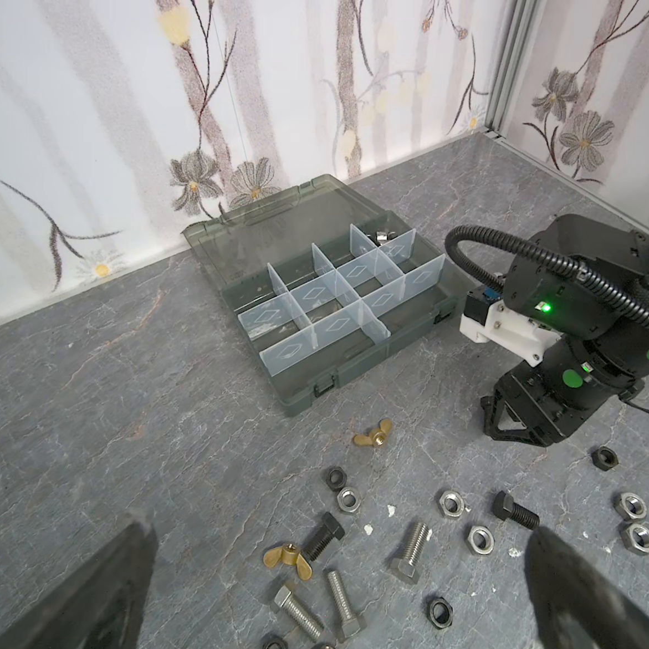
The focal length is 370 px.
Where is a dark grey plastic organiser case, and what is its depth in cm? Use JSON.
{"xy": [305, 322], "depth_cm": 48.2}
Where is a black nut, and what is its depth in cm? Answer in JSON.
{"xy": [604, 458], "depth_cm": 41.6}
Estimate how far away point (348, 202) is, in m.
0.698
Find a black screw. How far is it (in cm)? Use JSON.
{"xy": [331, 530], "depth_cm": 36.3}
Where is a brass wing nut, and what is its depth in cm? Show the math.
Location: (287, 555)
Endpoints: (267, 550), (310, 567)
Span in pixels = sqrt((310 - 267)^2 + (567 - 550)^2) = 46 px
Actual span ≈ 4.5 cm
Depth = focal length * actual span / span in pixels = 370 * 4.5 / 46 = 36.2 cm
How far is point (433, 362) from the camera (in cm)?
49.1
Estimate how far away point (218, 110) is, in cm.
57.2
